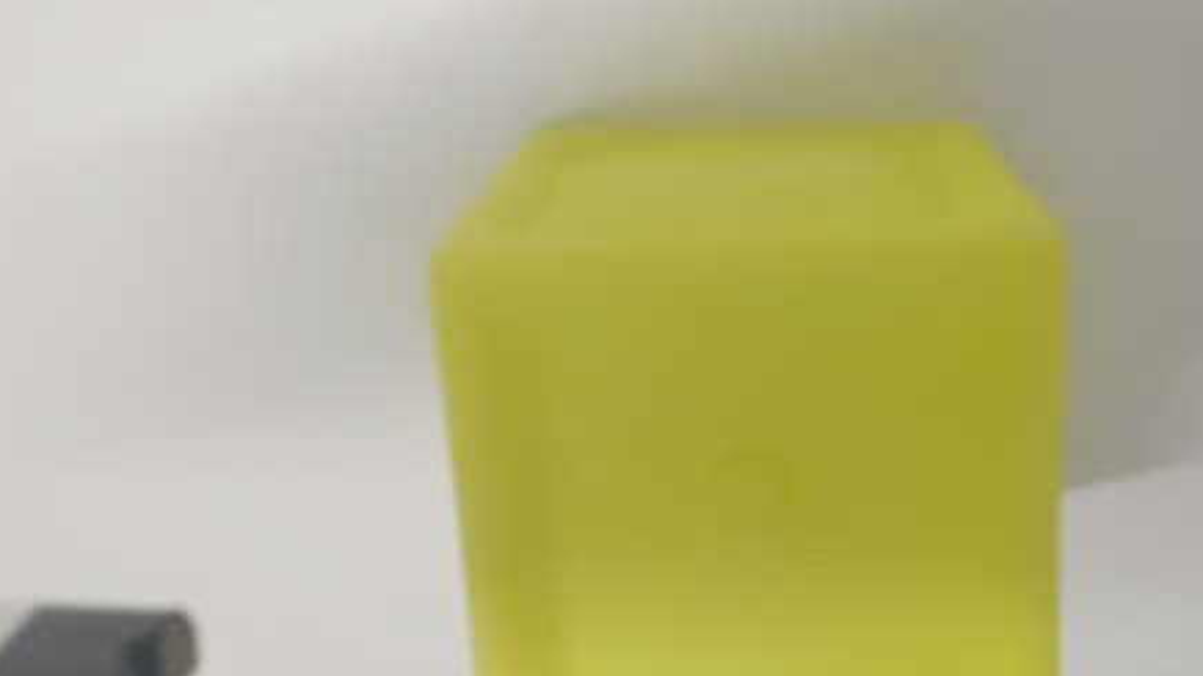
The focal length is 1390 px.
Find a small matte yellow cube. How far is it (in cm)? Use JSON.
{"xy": [749, 360], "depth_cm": 11.4}
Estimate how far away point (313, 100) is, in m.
0.164
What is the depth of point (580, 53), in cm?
16.2
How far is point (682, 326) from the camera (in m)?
0.114
